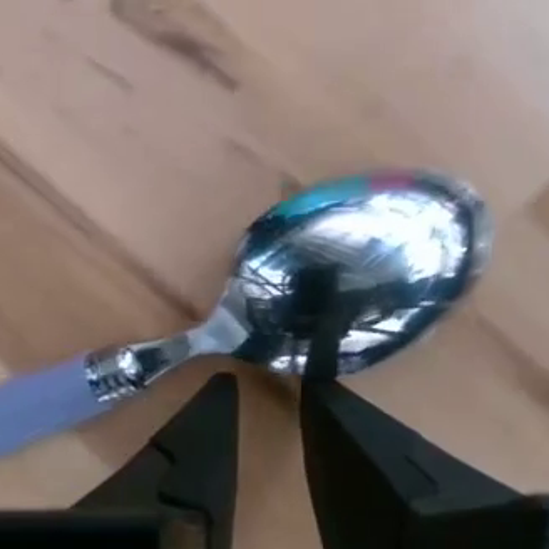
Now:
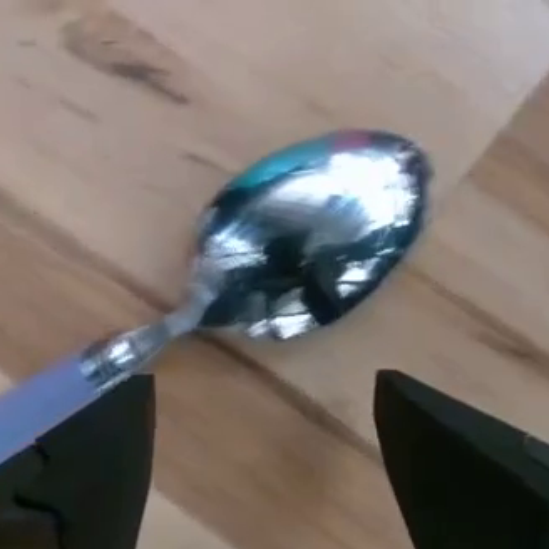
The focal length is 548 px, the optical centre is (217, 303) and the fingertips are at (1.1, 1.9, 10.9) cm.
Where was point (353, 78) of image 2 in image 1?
[420, 86]
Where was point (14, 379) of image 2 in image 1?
[9, 370]
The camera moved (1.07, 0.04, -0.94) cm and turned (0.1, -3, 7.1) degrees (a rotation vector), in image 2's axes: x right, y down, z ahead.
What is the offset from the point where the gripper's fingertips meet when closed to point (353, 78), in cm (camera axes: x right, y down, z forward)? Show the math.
In image 1: (420, 86)
Lens distortion: small
Without the rotation = (420, 86) rotated by (-0.1, 3, -7.1) degrees = (424, 57)
Parallax in x = 424 − 353 = 71 px
Pixels from centre = 424 − 217 = 207 px
Depth = (focal length × move right − pixels from centre × move ahead) / parallax = (548 × 1.07 − 207 × (-0.94)) / 71 = (586.36 − (-194.58)) / 71 = 780.94 / 71 = 11.0 cm
Right of the camera = (x − centre x) × depth / focal length = (353 − 217) × 11.0 / 548 = 2.7 cm
Down from the camera = (y − centre y) × depth / focal length = (78 − 303) × 11.0 / 548 = -4.5 cm
From the fingertips = (right, down, depth) − fingertips = (2.7, -4.5, 11.0) − (1.1, 1.9, 10.9) = (1.6, -6.4, 0.1) cm
Is that point where the fingertips would close? no
